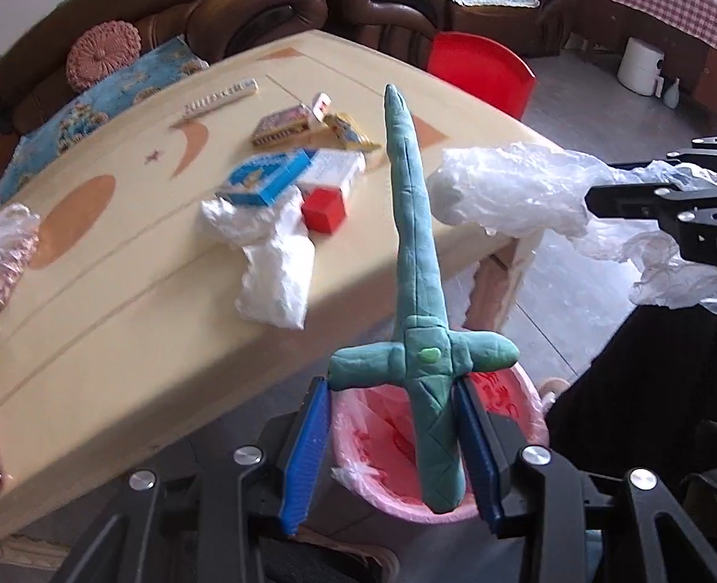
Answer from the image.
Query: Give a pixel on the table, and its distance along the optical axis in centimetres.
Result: (113,297), 34.0 centimetres
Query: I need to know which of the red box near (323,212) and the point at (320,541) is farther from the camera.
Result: The point at (320,541).
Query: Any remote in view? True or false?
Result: False.
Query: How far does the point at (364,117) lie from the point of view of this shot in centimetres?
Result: ~46.4 centimetres.
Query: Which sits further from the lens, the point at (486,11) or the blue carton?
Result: The point at (486,11).
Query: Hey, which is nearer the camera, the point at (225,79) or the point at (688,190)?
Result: The point at (688,190).
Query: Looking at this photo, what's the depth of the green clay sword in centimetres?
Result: ~13.6 centimetres.
